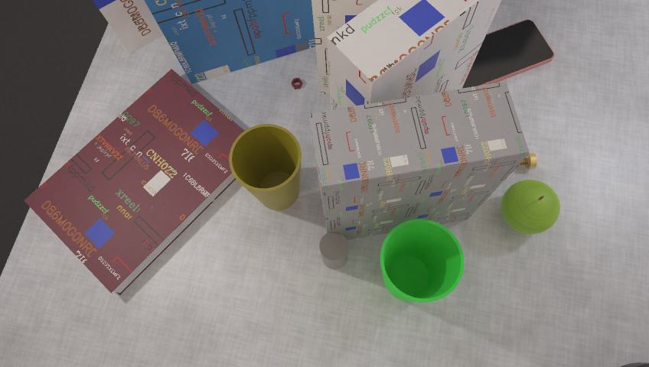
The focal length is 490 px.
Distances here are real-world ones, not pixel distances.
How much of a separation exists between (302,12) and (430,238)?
30.9cm

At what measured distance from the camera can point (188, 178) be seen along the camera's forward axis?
1.905 feet

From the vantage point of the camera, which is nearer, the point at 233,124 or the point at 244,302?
the point at 244,302

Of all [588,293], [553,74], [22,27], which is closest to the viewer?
[588,293]

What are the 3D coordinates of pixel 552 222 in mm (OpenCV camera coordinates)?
(246, 43, 528)

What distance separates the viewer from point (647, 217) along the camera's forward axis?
56.9 cm

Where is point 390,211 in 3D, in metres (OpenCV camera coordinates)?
(0.065, 0.028, 0.481)

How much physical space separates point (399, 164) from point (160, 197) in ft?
1.043

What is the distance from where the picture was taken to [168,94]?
0.619 metres

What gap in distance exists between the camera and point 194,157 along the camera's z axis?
58.9 cm

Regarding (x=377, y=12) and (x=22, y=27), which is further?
(x=22, y=27)

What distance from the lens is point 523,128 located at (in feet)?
2.005

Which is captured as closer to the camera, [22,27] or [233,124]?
[233,124]

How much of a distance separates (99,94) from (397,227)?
44.3 cm

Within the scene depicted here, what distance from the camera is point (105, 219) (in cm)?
56.8

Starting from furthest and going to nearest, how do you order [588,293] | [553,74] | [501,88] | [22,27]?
[22,27], [553,74], [588,293], [501,88]

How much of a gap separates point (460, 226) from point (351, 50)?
273mm

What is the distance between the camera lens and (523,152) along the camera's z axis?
15.04 inches

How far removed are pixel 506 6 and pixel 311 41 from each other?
0.274 m

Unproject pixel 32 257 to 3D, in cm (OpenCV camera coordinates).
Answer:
(-34.7, 8.8, 58.1)

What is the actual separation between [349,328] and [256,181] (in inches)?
7.85

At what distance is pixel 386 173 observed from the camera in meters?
0.380

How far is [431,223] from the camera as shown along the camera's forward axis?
0.461 m
